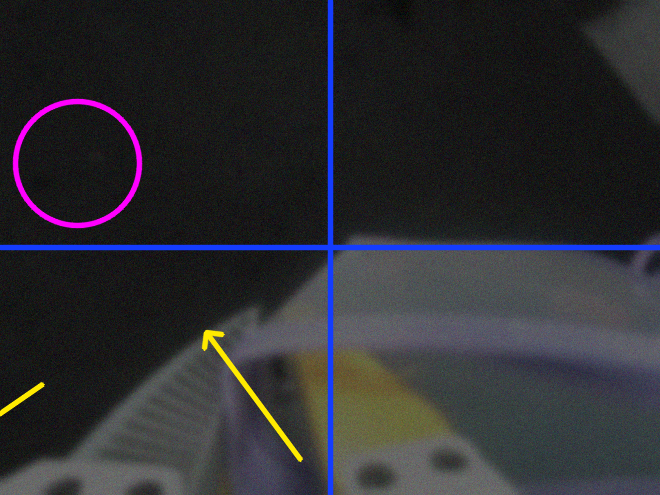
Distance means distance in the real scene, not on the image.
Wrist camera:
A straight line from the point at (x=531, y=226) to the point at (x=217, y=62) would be 20.8 cm long.
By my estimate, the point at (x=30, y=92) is 26.0 cm from the camera.
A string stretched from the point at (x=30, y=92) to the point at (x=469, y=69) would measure 25.4 cm.
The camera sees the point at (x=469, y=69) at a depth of 28.8 cm.
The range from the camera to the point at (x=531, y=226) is 27.9 cm.
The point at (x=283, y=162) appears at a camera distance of 26.8 cm.
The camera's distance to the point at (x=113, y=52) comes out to 26.7 cm.
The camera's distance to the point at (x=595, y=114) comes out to 29.3 cm.
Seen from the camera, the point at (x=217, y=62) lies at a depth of 27.2 cm.
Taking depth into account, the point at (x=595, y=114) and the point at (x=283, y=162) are 19.7 cm apart.
